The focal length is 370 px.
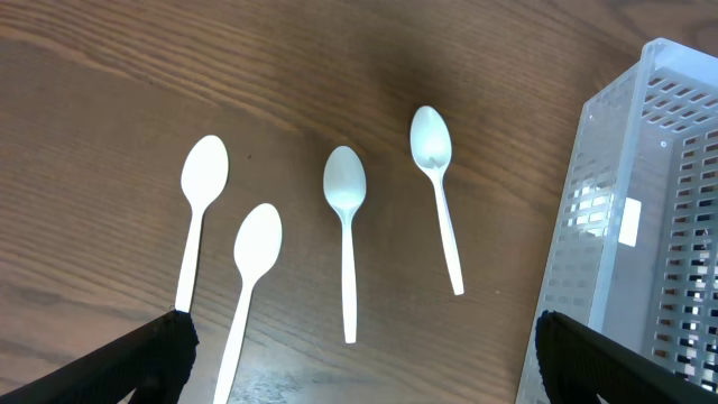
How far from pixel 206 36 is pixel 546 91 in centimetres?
33.2

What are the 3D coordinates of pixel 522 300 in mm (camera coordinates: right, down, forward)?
(143, 87, 323)

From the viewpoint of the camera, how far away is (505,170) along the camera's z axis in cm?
34.3

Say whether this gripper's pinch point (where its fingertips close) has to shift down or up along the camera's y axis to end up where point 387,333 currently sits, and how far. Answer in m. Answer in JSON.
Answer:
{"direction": "down", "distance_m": 0.076}

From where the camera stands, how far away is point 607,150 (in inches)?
11.43

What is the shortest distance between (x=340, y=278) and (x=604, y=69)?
34.3 cm

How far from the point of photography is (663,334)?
1.021ft

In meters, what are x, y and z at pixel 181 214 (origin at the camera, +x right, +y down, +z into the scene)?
(-0.152, 0.010, 0.306)

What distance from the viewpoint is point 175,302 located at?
0.962 ft

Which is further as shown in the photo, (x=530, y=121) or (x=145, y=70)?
(x=530, y=121)

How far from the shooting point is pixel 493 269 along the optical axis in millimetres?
325

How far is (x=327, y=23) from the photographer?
1.149 ft

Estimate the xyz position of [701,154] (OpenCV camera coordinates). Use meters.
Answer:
(0.314, -0.045, 0.333)

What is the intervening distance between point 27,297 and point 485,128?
41.3cm

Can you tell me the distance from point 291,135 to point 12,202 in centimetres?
23.2

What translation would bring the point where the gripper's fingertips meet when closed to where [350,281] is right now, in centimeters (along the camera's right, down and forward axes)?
(-0.8, 3.3, 21.5)

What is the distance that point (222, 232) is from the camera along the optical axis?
30.7 cm

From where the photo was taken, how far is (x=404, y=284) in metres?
0.315

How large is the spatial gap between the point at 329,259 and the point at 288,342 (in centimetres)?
7.5

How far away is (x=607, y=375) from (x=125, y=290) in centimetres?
32.8

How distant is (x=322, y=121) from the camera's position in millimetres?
333

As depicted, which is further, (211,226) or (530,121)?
(530,121)

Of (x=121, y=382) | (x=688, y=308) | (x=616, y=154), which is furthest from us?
(x=688, y=308)

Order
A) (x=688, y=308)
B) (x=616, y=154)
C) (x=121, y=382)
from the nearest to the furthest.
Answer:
(x=121, y=382)
(x=616, y=154)
(x=688, y=308)

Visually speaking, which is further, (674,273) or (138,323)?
(674,273)

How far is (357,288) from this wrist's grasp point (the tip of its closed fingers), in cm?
21.8

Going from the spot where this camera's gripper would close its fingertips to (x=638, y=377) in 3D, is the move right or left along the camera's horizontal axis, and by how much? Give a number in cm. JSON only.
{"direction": "right", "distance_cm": 4.8}
